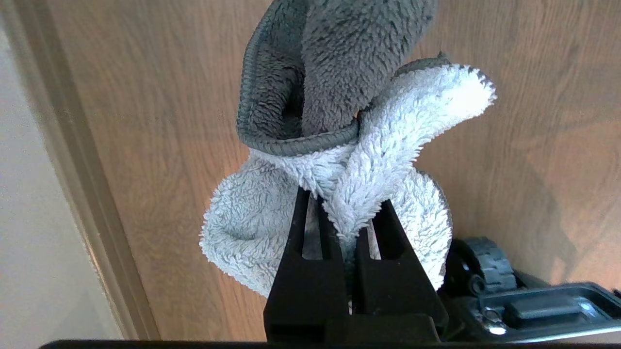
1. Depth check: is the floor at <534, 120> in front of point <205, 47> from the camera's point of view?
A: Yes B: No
B: No
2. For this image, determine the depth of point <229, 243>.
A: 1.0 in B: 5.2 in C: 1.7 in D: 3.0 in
B: 5.2 in
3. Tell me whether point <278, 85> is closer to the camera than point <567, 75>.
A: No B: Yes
B: Yes
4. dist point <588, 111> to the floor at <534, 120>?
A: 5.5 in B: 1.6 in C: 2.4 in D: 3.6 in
D: 3.6 in
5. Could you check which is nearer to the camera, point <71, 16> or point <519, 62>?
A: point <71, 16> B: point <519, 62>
A: point <71, 16>
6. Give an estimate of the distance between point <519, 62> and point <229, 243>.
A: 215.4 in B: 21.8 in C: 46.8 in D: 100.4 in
B: 21.8 in
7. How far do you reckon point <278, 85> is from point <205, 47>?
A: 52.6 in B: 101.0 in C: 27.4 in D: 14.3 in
D: 14.3 in
